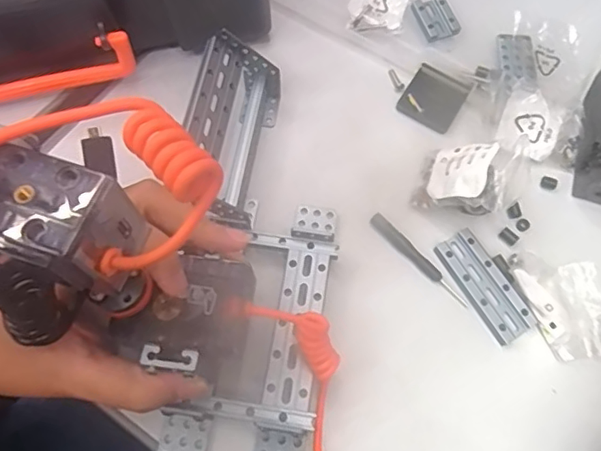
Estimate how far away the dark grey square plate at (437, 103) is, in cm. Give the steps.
Edges: (406, 86), (457, 114)
Actual size across the view ≈ 3.9 cm
Apparent size = √((457 − 406)² + (114 − 86)²) = 58 px
Focal length ≈ 540 px
Distance = focal length × actual size / apparent size = 540 × 3.9 / 58 = 36.3 cm
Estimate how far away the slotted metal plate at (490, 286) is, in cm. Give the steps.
Edges: (450, 237), (520, 335)
Actual size across the view ≈ 6.9 cm
Apparent size = √((520 − 450)² + (335 − 237)²) = 120 px
Distance = focal length × actual size / apparent size = 540 × 6.9 / 120 = 31.1 cm
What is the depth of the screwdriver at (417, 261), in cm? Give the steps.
Edges: (372, 216), (467, 307)
Actual size across the view ≈ 7.7 cm
Apparent size = √((467 − 372)² + (307 − 216)²) = 132 px
Distance = focal length × actual size / apparent size = 540 × 7.7 / 132 = 31.5 cm
